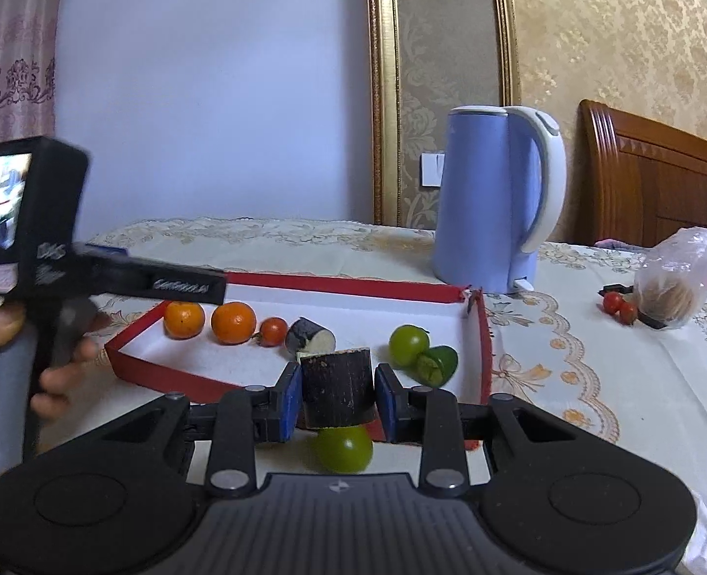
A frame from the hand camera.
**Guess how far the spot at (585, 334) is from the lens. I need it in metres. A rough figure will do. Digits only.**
0.34

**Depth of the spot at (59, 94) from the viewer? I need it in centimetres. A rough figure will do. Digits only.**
95

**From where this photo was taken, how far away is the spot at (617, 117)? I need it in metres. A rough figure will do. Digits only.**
0.82

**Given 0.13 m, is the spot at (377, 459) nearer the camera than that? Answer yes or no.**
No.

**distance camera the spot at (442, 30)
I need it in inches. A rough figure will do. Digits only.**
32

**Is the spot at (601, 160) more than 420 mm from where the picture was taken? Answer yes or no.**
Yes.

